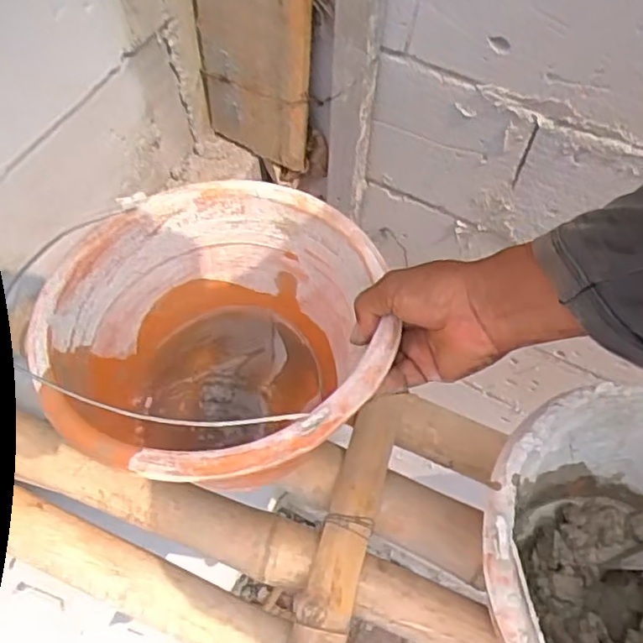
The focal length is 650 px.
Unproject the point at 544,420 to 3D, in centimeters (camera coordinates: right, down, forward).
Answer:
(16.0, 7.1, 46.3)

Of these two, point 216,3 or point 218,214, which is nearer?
point 218,214

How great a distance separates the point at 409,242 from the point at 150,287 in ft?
1.516

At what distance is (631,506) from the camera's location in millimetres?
565

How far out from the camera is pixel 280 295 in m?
0.600

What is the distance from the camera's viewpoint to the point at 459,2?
0.585 m

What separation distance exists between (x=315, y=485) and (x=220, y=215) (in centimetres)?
26.6

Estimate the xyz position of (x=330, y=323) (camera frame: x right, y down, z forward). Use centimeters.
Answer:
(0.8, 0.2, 56.5)

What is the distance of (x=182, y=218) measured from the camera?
540 millimetres

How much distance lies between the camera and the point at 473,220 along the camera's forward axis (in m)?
0.821

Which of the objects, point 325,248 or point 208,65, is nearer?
point 325,248

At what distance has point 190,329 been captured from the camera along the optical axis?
0.598 meters

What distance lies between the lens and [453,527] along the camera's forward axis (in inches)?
23.91

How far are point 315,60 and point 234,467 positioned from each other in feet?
1.645

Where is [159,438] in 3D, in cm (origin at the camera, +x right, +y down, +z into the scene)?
(-13.7, 9.9, 54.5)

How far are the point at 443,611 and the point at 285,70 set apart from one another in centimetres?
57.8

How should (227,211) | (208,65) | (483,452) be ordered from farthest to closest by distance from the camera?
(208,65)
(483,452)
(227,211)

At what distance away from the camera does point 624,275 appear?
0.329m

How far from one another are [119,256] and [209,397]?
0.483 ft

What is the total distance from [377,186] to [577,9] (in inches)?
14.02

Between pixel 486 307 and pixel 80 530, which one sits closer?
pixel 486 307

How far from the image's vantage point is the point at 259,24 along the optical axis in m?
0.697

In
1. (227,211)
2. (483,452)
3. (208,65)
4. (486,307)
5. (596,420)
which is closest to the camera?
(486,307)
